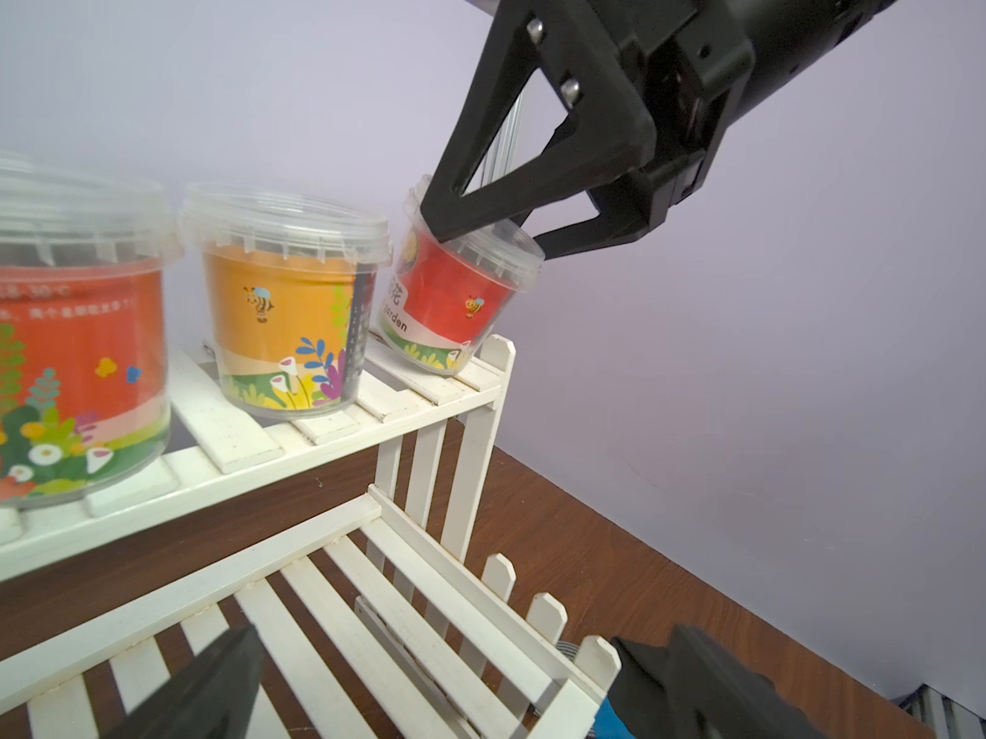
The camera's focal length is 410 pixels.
Query: left/right + up/down from the tool axis to the seed container @ (447, 306)
A: 0.1 cm to the left and 4.0 cm up
B: 0.1 cm to the left and 4.0 cm down
Result: A
Query: How far forward must the end effector still travel before its fingertips draw even with the seed container @ (447, 306)?
A: 5.5 cm
B: 11.8 cm
C: 25.2 cm
D: 2.6 cm
Result: B
